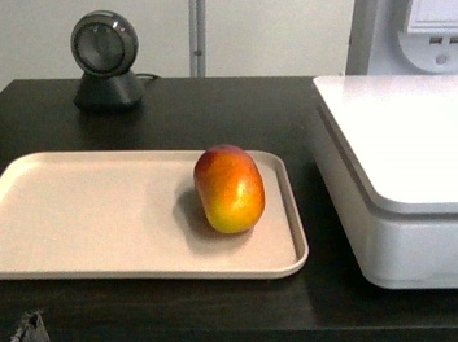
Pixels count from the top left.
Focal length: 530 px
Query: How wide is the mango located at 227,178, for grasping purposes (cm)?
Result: Best guess: 5.7 centimeters.
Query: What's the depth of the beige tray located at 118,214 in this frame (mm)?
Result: I'd estimate 503 millimeters.
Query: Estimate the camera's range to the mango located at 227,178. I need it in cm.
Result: It's 45.6 centimeters away.
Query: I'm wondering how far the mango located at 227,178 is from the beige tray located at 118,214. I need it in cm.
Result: About 11.7 centimeters, straight-line.
